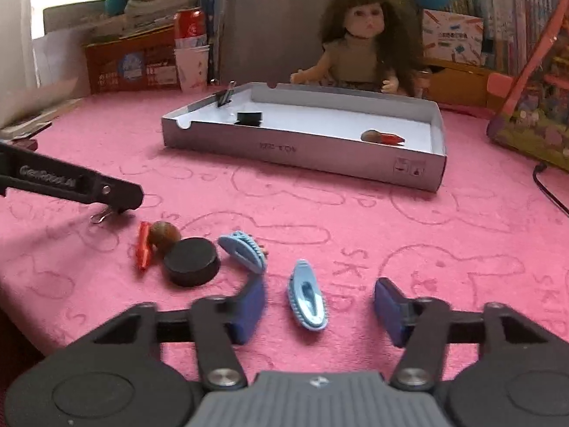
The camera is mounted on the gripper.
[INFO] est. distance the red crayon seen at (143, 252) to the blue hair clip seen at (307, 295): 10.6 cm
[INFO] the blue hair clip z distance from camera: 15.8 cm
[INFO] the black round lid seen at (192, 260) → the brown ball seen at (164, 234) length: 2.8 cm
[INFO] the blue hair clip real width: 1.7 cm
